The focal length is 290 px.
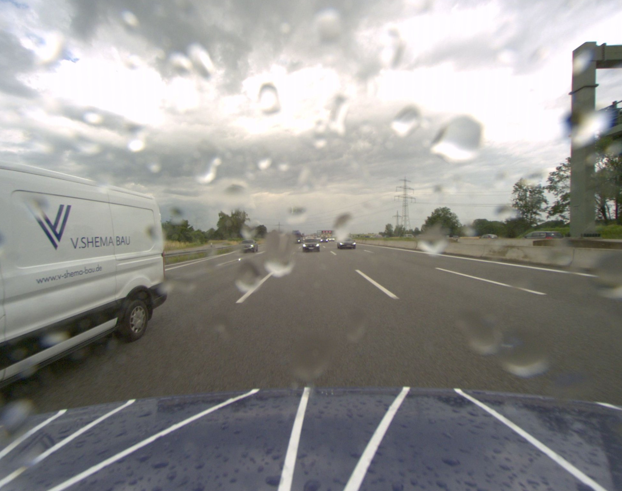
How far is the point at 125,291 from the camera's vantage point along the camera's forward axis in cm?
430

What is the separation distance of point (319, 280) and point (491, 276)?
637cm

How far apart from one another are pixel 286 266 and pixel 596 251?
553 inches

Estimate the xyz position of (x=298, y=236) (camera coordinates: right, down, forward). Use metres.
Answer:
(-3.28, -2.44, 74.28)

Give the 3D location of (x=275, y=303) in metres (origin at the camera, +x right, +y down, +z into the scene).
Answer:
(-0.90, 1.48, 7.49)

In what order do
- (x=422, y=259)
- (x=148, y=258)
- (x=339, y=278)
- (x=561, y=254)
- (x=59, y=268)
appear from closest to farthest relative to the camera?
(x=59, y=268) → (x=148, y=258) → (x=339, y=278) → (x=561, y=254) → (x=422, y=259)

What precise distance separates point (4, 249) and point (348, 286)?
325 inches

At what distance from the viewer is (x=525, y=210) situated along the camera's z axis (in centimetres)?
7901

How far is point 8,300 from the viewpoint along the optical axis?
2.63m

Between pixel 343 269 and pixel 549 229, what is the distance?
68163mm

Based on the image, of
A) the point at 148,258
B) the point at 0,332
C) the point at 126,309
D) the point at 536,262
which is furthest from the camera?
the point at 536,262

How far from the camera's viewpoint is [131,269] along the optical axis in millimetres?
4483

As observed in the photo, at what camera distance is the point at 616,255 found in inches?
400

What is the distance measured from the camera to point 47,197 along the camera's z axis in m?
3.13

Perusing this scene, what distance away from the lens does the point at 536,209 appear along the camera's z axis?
78899mm

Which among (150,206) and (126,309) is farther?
(150,206)

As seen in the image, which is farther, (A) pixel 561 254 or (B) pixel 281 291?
(A) pixel 561 254

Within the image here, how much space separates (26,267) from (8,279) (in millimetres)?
194

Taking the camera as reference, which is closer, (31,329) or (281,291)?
(31,329)

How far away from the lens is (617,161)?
2639 inches

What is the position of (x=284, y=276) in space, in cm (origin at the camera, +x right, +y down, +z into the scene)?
(-114, 130, 1257)

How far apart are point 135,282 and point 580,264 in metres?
14.8

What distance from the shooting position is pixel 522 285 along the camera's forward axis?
9.00 meters
